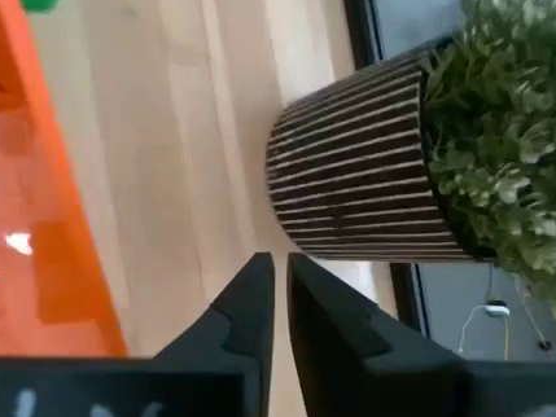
What's the 3D distance point (x=406, y=336) to point (x=156, y=264)? Roughly is fine.
Around 18cm
Tell me the distance from the viewpoint to point (x=406, y=336). Roughly is fine.
Around 7cm
distance from camera to point (x=423, y=345)? Roughly is fine.
Around 7cm
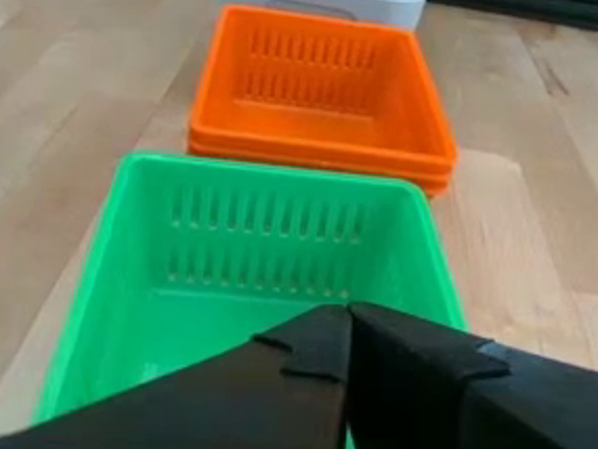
What's the 3D distance point (x=525, y=334) to point (x=61, y=28)? Roughly is fine.
Around 41cm
Tell me the distance from the viewpoint to point (x=368, y=286). Roughly is fine.
Around 29cm
distance from camera to point (x=133, y=7)? Roughly is fine.
Around 58cm
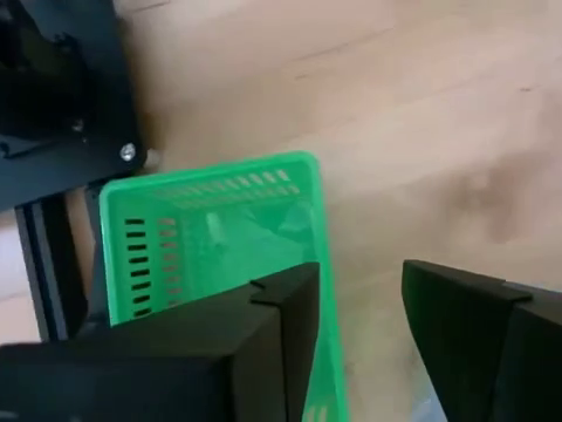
What's the 3D distance point (x=479, y=103) to point (x=470, y=332)? Roughly is fine.
Around 19cm
Tell me the distance from the viewpoint to point (x=453, y=131). Roughly is fine.
Around 21cm
distance from camera to point (x=338, y=96)? Roughly is fine.
Around 22cm
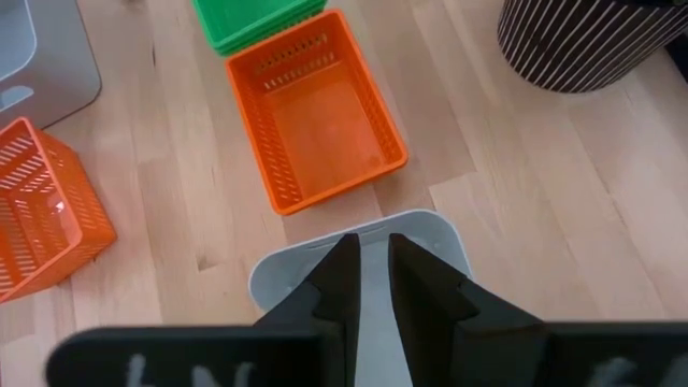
What's the 3D distance point (x=184, y=51) to point (x=650, y=153)? Roughly is fine.
Around 46cm
Tell me the distance from the viewpoint to point (x=668, y=277). Roughly is fine.
Around 27cm
distance from camera to point (x=341, y=112)? Roughly is fine.
Around 33cm
